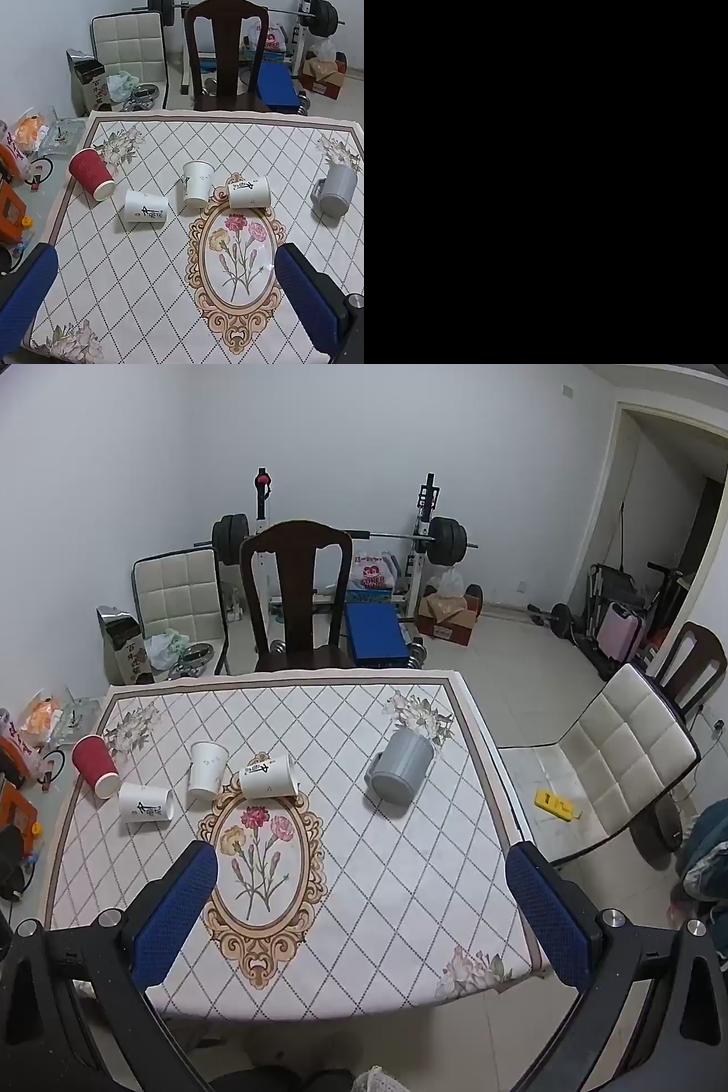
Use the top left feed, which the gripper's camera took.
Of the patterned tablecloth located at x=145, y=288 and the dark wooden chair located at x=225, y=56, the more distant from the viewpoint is the dark wooden chair.
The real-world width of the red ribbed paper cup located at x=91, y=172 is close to 7.8 centimeters.
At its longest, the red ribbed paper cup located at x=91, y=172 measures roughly 13.0 centimeters.
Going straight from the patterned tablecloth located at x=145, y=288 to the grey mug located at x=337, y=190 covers 45.8 centimeters.
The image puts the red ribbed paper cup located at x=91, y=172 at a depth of 59.4 centimeters.
